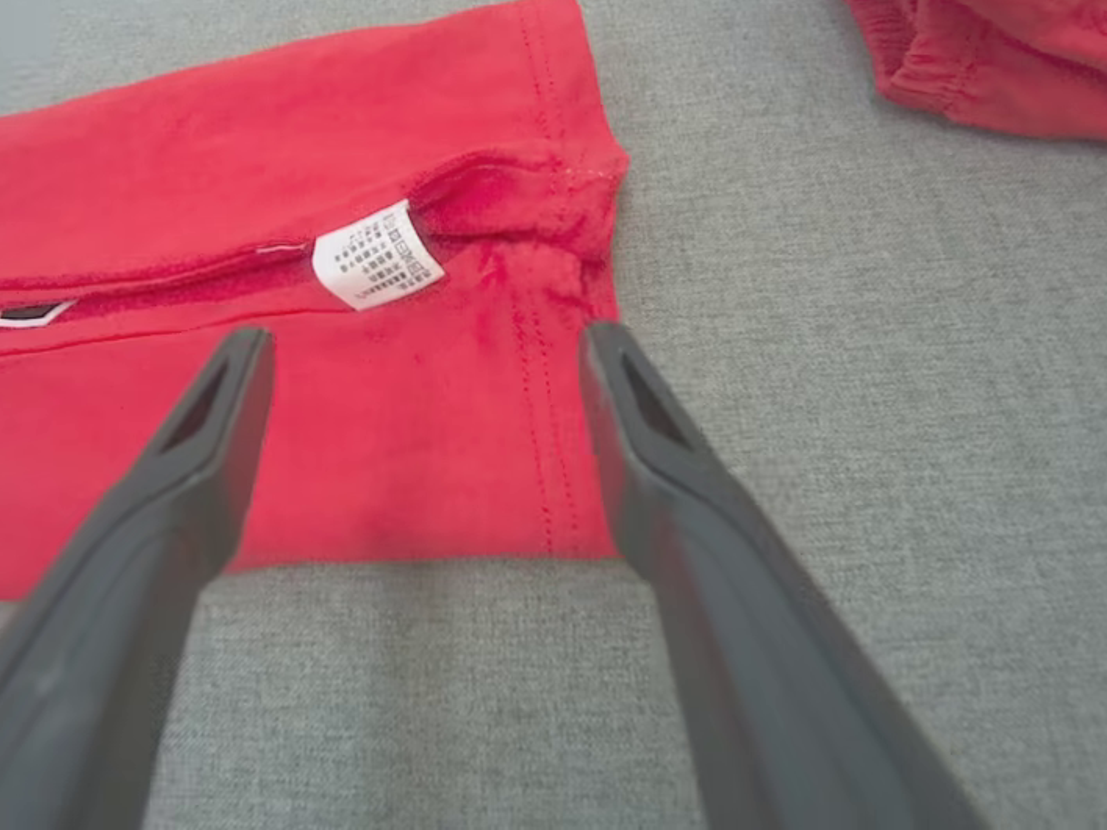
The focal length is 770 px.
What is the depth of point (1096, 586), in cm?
13.3
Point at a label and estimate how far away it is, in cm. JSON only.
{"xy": [369, 257], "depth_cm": 17.8}
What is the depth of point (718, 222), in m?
0.19
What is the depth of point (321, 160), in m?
0.21
